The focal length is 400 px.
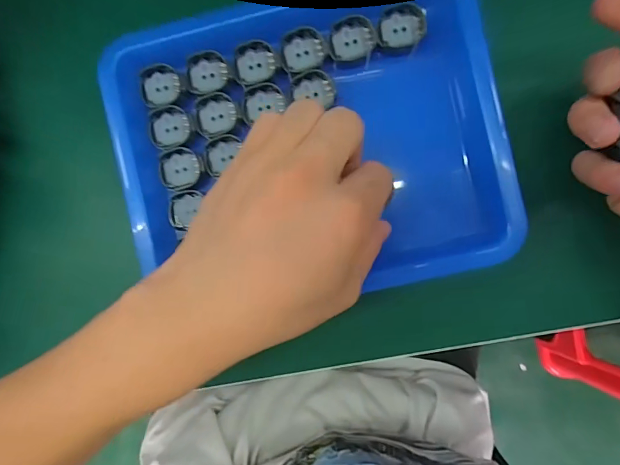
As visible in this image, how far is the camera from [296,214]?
6.00 inches

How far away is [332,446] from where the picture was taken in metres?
0.29

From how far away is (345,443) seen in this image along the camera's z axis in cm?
28.8

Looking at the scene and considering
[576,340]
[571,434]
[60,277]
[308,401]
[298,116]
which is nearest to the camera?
[298,116]

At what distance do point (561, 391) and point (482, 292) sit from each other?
0.83m

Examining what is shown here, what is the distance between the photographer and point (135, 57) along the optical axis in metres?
0.24

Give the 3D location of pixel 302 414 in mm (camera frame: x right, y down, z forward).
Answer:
(-6, 160, 353)

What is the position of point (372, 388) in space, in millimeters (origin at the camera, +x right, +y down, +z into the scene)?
(55, 139, 360)

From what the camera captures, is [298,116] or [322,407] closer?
[298,116]

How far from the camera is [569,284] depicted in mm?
252

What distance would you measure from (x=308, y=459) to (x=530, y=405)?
84.9cm

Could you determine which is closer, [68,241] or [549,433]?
[68,241]

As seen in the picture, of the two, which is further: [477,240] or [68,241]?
[68,241]

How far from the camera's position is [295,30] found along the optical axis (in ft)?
0.79

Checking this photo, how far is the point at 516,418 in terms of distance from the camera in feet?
3.08

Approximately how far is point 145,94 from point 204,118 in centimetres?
4.0

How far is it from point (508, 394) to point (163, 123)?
0.99 metres

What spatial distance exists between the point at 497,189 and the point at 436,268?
0.06m

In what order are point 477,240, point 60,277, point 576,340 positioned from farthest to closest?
point 576,340
point 60,277
point 477,240

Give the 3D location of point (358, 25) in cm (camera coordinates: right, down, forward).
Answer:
(2.9, -12.5, 24.1)

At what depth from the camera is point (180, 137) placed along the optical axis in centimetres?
24.8

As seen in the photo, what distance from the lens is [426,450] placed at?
30.1cm

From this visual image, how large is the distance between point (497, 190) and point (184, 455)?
1.081ft
